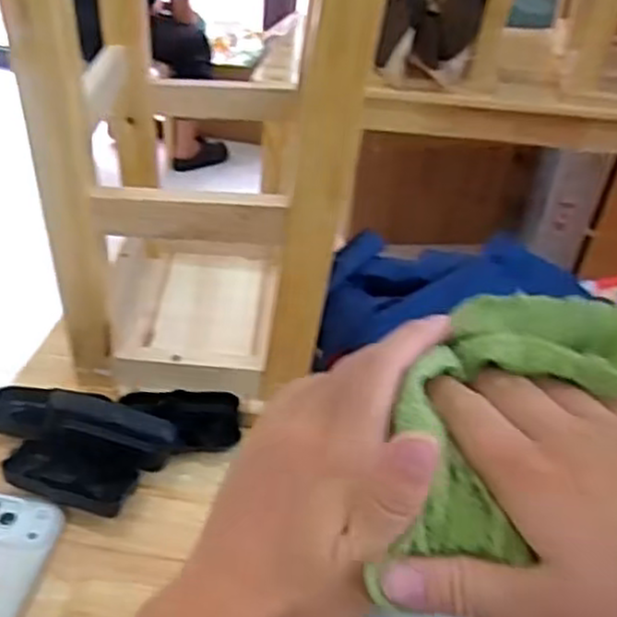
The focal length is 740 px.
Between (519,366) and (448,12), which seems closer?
(519,366)

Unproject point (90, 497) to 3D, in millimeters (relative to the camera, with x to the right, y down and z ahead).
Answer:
(-170, 148, 547)

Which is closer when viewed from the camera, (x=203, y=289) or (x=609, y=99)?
(x=203, y=289)

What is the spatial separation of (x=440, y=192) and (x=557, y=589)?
7.402 ft

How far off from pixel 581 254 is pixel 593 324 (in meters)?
2.107

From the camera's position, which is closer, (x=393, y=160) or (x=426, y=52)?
(x=426, y=52)

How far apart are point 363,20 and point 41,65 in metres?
0.215

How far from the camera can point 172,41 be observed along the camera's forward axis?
2.758 metres

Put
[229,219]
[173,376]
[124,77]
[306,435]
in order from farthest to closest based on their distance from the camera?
[124,77]
[173,376]
[229,219]
[306,435]

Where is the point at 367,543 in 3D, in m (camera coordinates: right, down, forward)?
(0.022, 0.090, 0.281)

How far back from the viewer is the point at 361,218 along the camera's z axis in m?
2.425

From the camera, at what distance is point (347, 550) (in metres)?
0.283

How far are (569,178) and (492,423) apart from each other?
6.971 feet

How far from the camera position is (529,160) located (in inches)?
100.33

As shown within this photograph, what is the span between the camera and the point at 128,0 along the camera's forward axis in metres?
0.742

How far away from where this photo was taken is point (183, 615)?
0.966ft

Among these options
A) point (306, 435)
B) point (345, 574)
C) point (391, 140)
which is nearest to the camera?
point (345, 574)

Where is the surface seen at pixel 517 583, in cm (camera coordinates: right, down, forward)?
(7.1, 9.6, 26.2)

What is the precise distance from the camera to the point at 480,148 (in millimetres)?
2442

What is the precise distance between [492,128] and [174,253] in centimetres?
91.2

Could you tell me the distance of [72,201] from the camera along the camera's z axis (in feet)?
1.818

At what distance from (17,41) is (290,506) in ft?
1.241

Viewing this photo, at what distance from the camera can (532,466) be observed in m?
0.285
